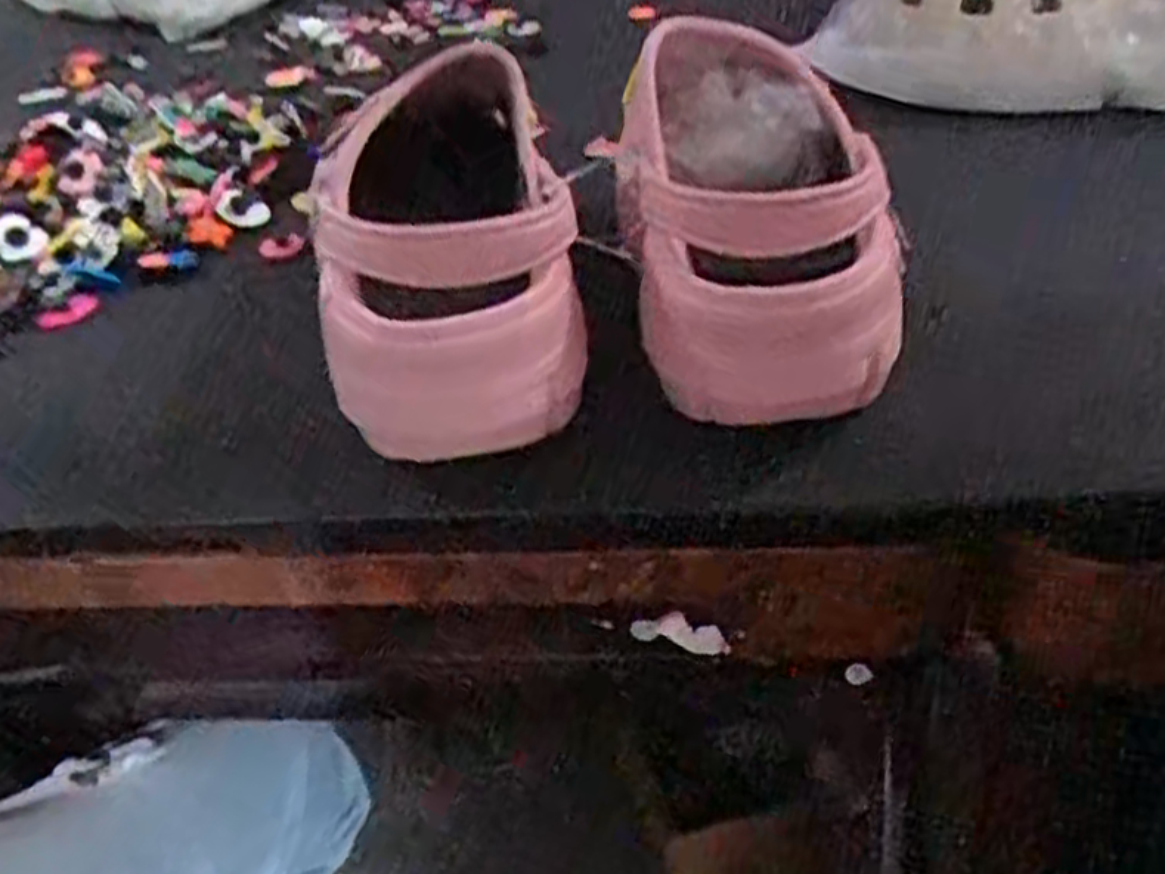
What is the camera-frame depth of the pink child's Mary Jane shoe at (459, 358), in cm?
42.5
